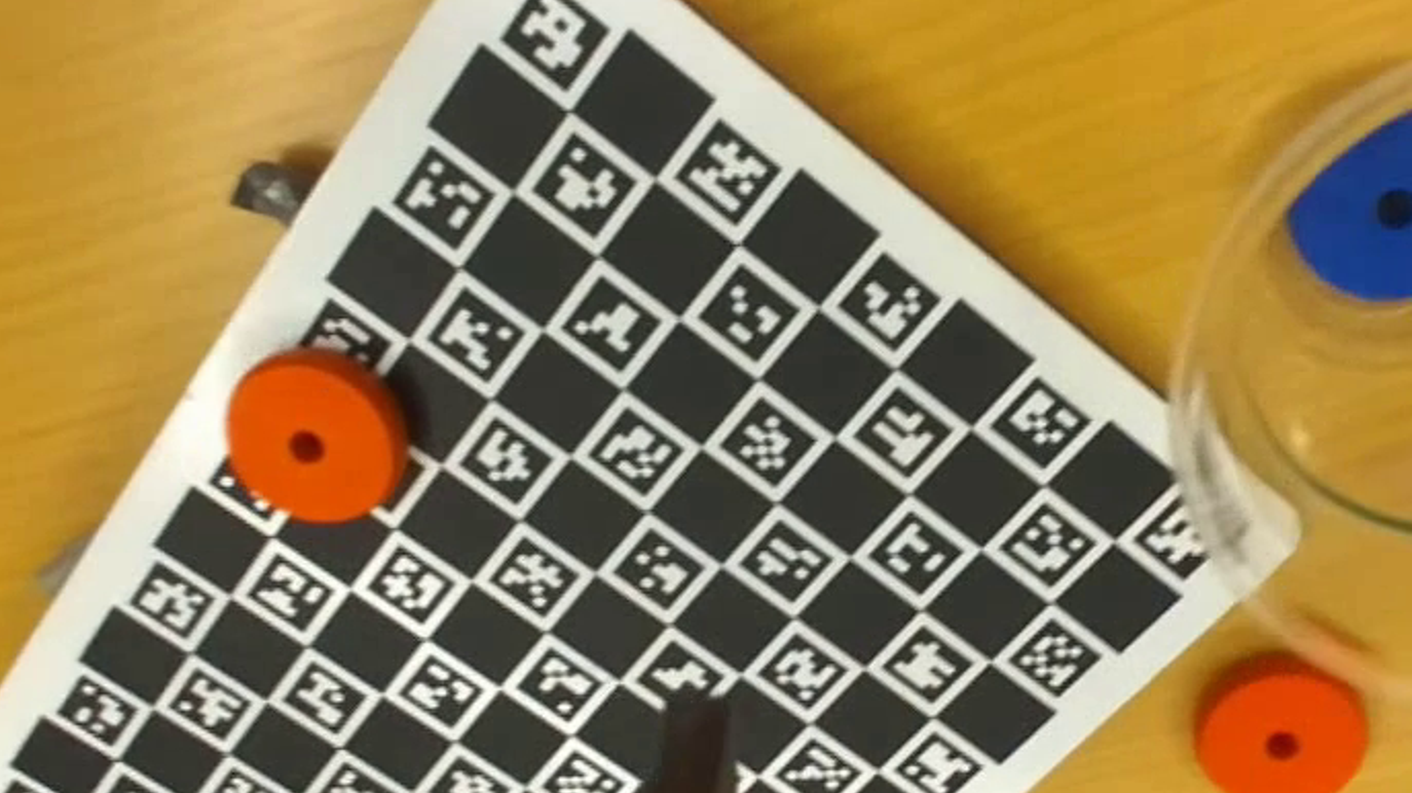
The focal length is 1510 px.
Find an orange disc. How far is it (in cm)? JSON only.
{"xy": [311, 416], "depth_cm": 30.9}
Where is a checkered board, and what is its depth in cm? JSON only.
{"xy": [796, 487], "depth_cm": 31.9}
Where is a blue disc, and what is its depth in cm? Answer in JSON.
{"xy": [1398, 210], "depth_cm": 28.3}
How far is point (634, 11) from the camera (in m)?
0.277
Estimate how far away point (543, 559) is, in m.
0.332
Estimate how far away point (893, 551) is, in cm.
32.5
